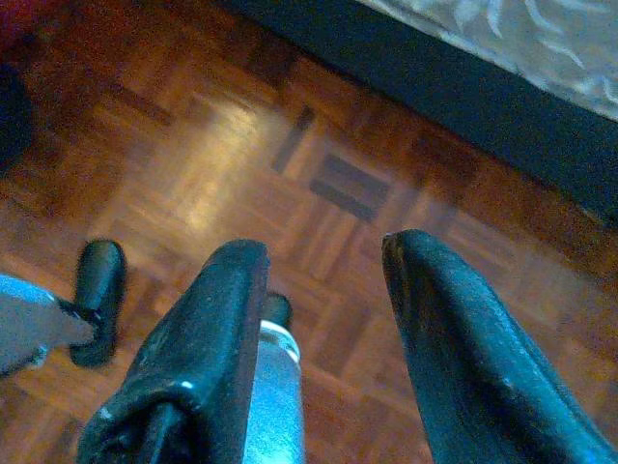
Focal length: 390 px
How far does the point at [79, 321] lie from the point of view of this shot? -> 463 mm
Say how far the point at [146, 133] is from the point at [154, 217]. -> 145 mm
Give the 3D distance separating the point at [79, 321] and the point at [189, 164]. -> 310 mm
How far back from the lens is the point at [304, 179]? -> 682 mm
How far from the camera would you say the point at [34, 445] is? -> 629 mm
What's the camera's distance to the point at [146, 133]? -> 665 mm
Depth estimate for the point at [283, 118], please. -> 684 mm
